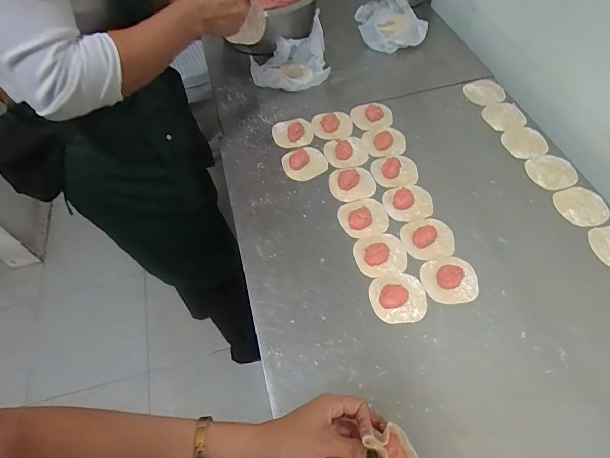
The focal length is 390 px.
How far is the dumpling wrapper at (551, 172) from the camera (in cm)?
69.3
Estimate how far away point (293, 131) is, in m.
0.759
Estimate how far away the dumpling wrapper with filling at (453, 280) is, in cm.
57.7
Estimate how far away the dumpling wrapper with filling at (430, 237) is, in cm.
62.3
